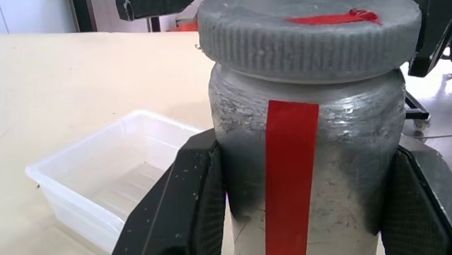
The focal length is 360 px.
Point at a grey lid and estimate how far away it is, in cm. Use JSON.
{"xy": [248, 36], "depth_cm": 6.2}
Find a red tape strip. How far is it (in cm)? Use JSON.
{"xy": [293, 121], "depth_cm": 6.8}
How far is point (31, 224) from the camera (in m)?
0.267
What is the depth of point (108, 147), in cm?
28.2
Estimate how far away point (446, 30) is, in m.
0.083
